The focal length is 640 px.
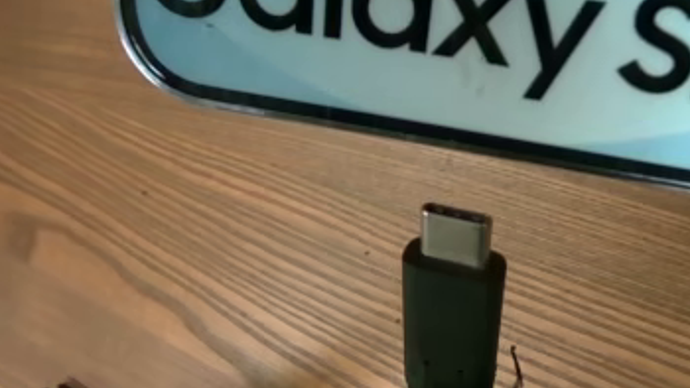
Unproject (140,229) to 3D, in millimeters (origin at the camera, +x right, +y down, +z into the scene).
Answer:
(-147, 26, 503)

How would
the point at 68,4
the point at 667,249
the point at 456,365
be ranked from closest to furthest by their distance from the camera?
the point at 456,365, the point at 667,249, the point at 68,4

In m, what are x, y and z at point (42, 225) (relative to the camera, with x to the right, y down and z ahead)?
(-0.250, 0.026, 0.584)

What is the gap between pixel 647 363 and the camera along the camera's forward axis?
0.921ft

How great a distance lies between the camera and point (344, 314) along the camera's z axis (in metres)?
0.389

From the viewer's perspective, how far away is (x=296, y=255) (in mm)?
410

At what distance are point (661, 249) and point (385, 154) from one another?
0.158 metres

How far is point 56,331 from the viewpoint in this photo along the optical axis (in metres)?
0.578

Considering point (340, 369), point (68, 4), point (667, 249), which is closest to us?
point (667, 249)

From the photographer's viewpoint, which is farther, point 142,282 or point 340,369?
point 142,282

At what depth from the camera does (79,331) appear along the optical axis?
557 millimetres

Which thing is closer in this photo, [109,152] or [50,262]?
[109,152]

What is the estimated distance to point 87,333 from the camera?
551 millimetres

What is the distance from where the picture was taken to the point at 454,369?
0.084 metres

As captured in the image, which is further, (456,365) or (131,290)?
(131,290)

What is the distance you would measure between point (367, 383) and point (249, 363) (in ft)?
0.316

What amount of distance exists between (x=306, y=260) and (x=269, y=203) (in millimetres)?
46

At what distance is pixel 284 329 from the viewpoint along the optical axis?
16.52 inches

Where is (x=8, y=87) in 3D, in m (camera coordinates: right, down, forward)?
(-0.287, -0.093, 0.606)

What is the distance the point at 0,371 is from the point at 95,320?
0.158 m

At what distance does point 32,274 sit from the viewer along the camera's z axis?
595 mm

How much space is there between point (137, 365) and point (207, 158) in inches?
6.96

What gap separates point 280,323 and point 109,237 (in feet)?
0.597
